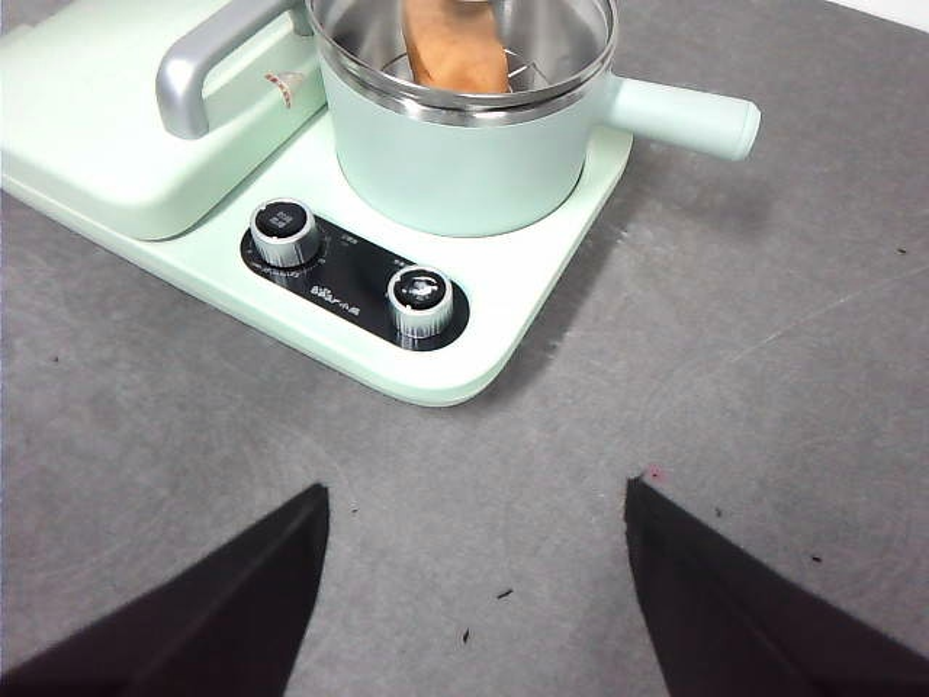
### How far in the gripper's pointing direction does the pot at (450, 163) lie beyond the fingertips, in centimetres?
23.3 cm more.

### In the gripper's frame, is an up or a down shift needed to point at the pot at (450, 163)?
In gripper coordinates, the vertical direction toward the pot at (450, 163) is up.

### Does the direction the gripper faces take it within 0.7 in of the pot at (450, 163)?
no

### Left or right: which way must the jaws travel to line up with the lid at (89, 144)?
Should be left.

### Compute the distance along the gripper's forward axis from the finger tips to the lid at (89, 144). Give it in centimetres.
About 25.8 cm, forward only.

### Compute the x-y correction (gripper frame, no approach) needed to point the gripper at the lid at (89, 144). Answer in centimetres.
You'd move 20.4 cm to the left and 4.6 cm up.

